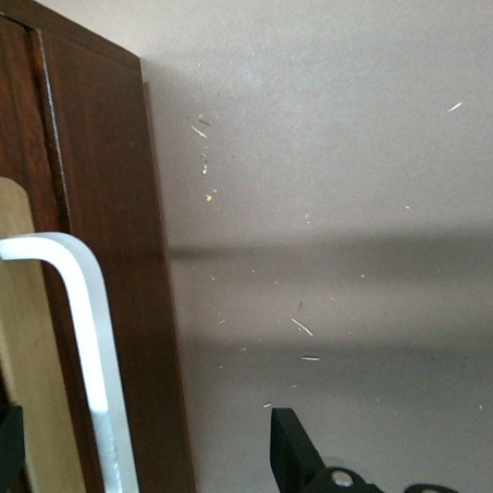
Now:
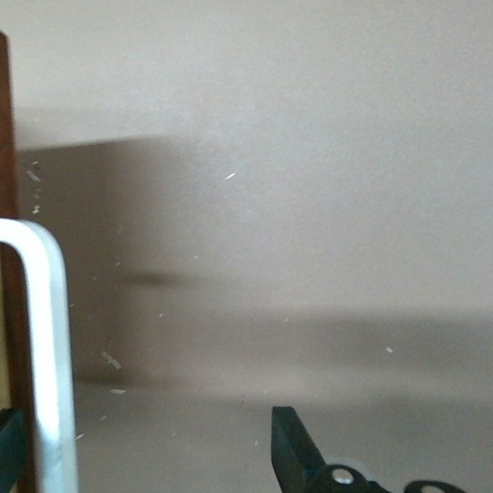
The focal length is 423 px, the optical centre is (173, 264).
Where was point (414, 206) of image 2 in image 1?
out of view
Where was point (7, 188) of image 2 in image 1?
moved
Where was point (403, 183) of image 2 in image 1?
out of view
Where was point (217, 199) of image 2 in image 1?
[438, 135]
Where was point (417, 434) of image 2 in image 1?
out of view
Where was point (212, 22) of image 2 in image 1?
out of view
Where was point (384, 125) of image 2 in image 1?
out of view
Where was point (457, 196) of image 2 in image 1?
out of view
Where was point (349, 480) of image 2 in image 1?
on the gripper
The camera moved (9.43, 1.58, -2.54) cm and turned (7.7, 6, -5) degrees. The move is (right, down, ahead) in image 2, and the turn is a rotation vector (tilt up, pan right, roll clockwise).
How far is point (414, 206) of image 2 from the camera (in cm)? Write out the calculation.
In image 1: out of view, so can't triangulate
Depth by eye: about 24.4 cm
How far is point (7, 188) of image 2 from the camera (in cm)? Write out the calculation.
In image 1: it moved, so can't triangulate
Depth by eye: about 17.7 cm
